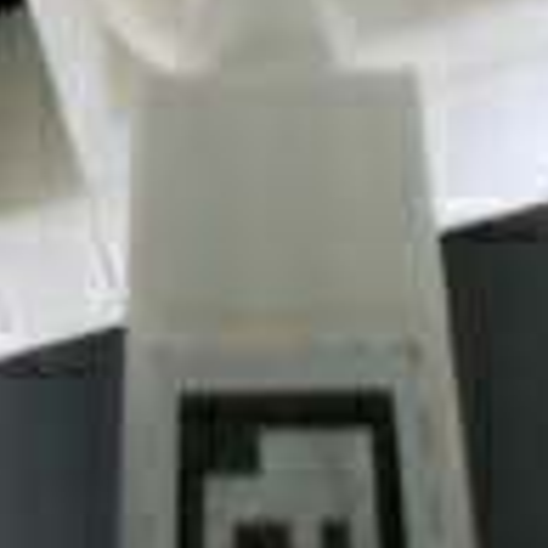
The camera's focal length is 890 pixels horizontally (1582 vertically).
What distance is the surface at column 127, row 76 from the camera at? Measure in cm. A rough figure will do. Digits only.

13

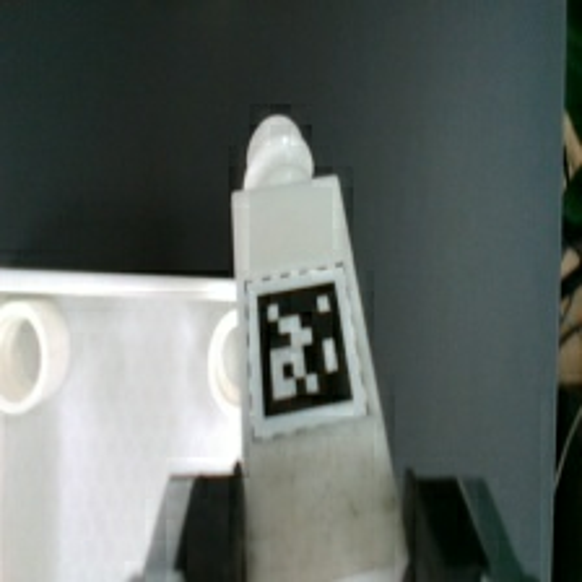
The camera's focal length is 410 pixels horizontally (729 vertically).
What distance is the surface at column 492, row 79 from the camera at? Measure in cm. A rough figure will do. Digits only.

26

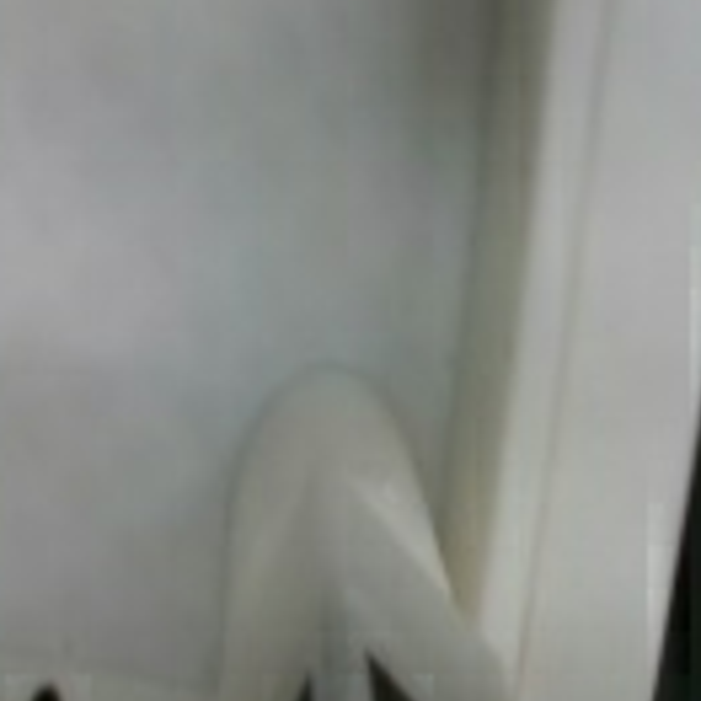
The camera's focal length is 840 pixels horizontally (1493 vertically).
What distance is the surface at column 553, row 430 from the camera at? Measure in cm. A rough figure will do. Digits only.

12

